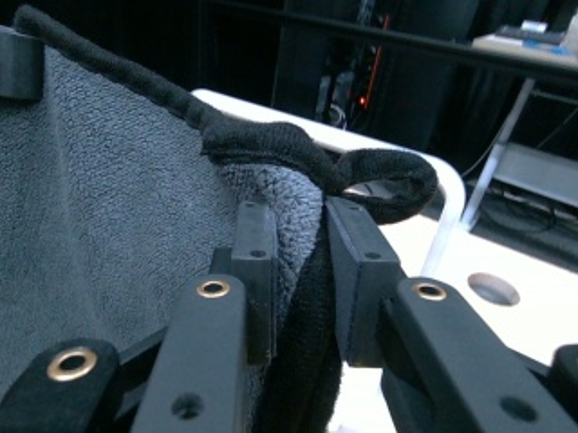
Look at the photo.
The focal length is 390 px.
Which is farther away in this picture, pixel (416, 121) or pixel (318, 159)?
pixel (416, 121)

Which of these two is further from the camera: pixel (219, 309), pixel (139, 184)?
pixel (139, 184)

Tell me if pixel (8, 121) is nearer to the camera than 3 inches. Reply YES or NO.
NO

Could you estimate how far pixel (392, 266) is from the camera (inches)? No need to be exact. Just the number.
3

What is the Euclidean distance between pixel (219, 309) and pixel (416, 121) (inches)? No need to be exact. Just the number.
66

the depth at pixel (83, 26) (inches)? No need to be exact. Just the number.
47

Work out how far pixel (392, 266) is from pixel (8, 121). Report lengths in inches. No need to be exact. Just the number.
6

